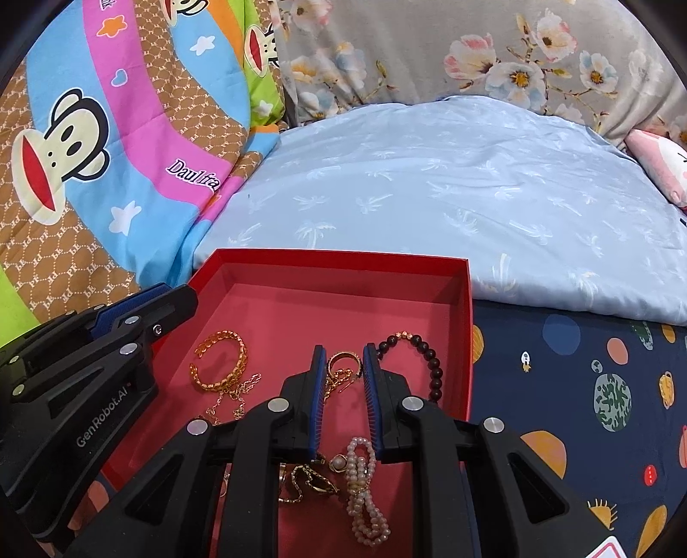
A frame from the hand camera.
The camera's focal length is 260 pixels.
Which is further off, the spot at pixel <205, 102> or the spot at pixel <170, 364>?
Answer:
My answer is the spot at pixel <205, 102>.
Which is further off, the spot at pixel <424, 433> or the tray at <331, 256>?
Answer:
My answer is the tray at <331, 256>.
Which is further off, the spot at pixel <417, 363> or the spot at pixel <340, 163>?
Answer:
My answer is the spot at pixel <340, 163>.
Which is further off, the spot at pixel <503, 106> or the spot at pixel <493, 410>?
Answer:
My answer is the spot at pixel <503, 106>.
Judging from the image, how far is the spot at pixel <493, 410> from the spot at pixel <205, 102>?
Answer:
roughly 65.8 centimetres
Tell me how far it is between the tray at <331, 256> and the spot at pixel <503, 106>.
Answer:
I'd say 84.8 centimetres.
